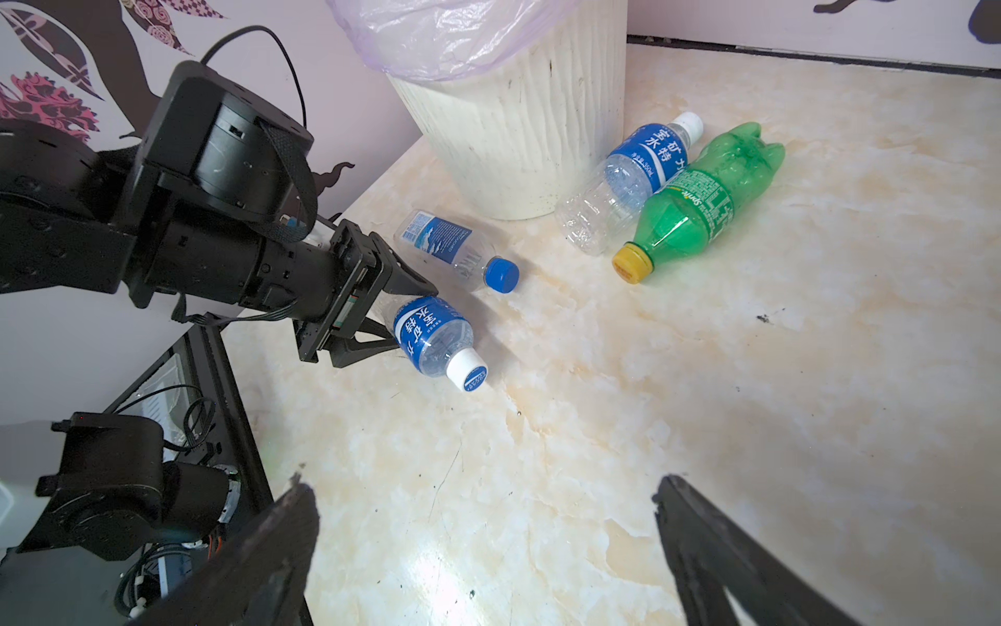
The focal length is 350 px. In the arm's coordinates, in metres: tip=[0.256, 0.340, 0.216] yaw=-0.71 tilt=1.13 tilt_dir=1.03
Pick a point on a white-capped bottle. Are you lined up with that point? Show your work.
White-capped bottle: at (648, 159)
Going straight down, the gripper lands at: (583, 542)
Offset right in the picture: about 0.114 m
Offset up in the picture: about 0.264 m
Picture right, in the arm's axes = (cos(yaw), sin(yaw)) = (cos(-0.71), sin(-0.71)) = (0.758, -0.652)
Picture up, in the arm's axes = (-sin(yaw), cos(yaw)) = (0.652, 0.758)
Move = offset right * picture right + offset up * picture up = 0.114 * (0.758, -0.652) + 0.264 * (0.652, 0.758) = (0.259, 0.126) m
Goal = tip + move = (0.256, 0.340) + (0.259, 0.126) = (0.515, 0.466) m
Length of the move = sqrt(0.259^2 + 0.126^2) = 0.288 m
Lined up (within 0.02 m)? 0.288 >= 0.02, so no
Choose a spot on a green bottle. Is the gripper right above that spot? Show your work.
Green bottle: at (683, 218)
Going straight down, the gripper lands at: (583, 542)
Offset right in the picture: about 0.122 m
Offset up in the picture: about 0.199 m
Picture right, in the arm's axes = (cos(yaw), sin(yaw)) = (cos(-0.71), sin(-0.71)) = (0.758, -0.652)
Picture up, in the arm's axes = (-sin(yaw), cos(yaw)) = (0.652, 0.758)
Move = offset right * picture right + offset up * picture up = 0.122 * (0.758, -0.652) + 0.199 * (0.652, 0.758) = (0.222, 0.071) m
Goal = tip + move = (0.256, 0.340) + (0.222, 0.071) = (0.478, 0.411) m
Length of the move = sqrt(0.222^2 + 0.071^2) = 0.233 m
Lined up (within 0.02 m)? 0.233 >= 0.02, so no
